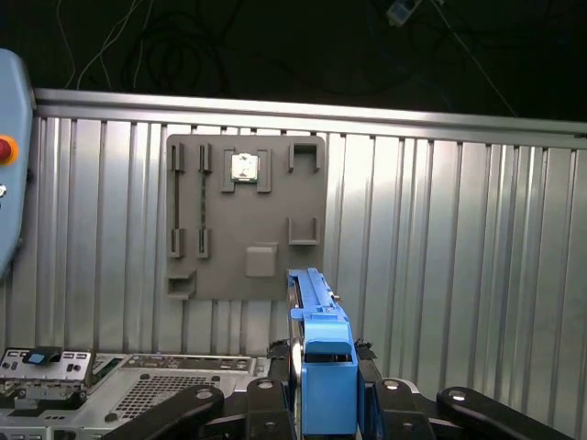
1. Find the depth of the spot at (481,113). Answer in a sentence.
The depth is 1315 mm.
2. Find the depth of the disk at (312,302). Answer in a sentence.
The depth is 172 mm.
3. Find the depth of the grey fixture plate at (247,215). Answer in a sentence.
The depth is 475 mm.
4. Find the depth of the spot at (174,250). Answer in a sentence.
The depth is 458 mm.
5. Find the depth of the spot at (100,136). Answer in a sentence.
The depth is 475 mm.
